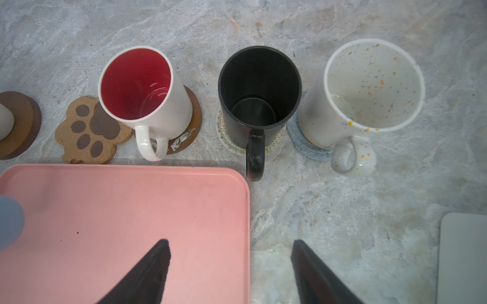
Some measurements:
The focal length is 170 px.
[request] Where do I need to move, side to side and up and down, to be pointing at the black cup seen at column 259, row 80 (cm)?
[reply] right 3.3 centimetres / up 6.6 centimetres
[request] Please state the horizontal and vertical adjustment that aligns the gripper's axis with the speckled cup seen at column 364, row 98. [cm]
[reply] right 17.1 centimetres / up 4.7 centimetres
[request] Test item: indicate whether the red-inside cup seen at column 136, row 77 is located left or right of the gripper.
[reply] left
[request] fingertips—the paw coaster seen at column 90, row 134 distance (cm)?
[reply] 30.8 centimetres
[request] What's the range from the camera to the red-inside cup seen at column 136, row 77 (cm)?
[reply] 22.9 centimetres
[request] From the camera's perspective on the wrist, up or down to point at the red-inside cup seen at column 136, row 77?
[reply] up
